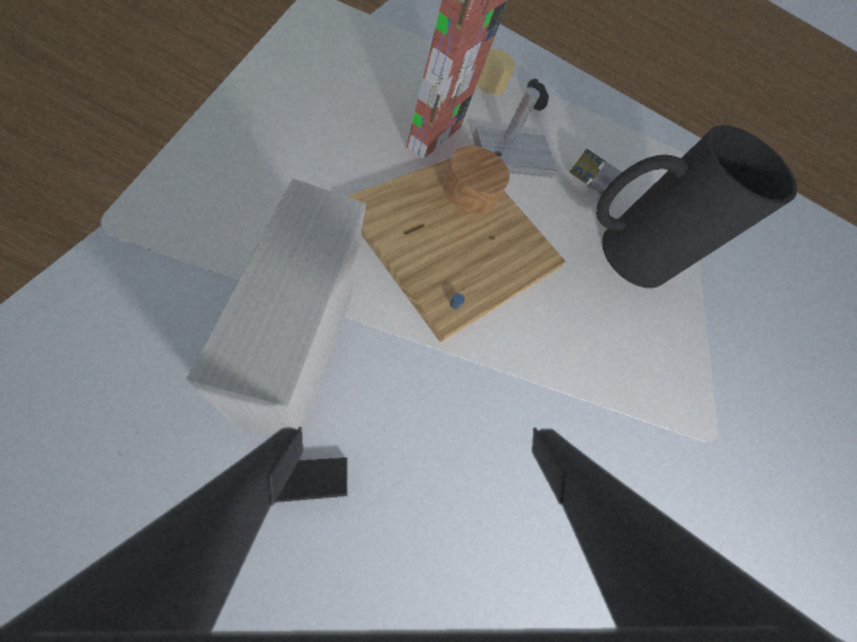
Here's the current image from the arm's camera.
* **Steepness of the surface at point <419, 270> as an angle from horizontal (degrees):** 0
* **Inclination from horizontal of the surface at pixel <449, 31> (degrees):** 90
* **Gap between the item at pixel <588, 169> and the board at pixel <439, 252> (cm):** 8.6
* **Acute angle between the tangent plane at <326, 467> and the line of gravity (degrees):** 89
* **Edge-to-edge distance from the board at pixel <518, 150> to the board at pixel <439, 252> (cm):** 0.4
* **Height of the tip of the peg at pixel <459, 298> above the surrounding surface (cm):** 0.9
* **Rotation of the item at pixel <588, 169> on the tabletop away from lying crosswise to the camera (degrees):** 32
